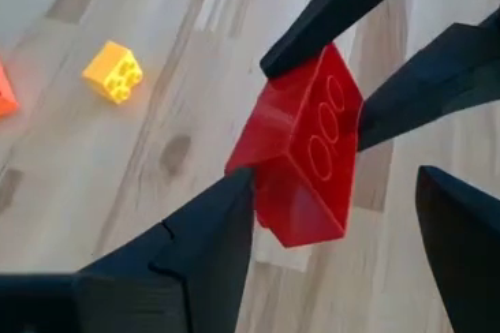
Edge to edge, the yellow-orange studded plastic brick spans 0.033 m.
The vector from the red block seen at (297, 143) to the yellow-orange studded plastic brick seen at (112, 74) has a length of 0.238 m.
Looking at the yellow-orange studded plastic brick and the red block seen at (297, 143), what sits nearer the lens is the red block.
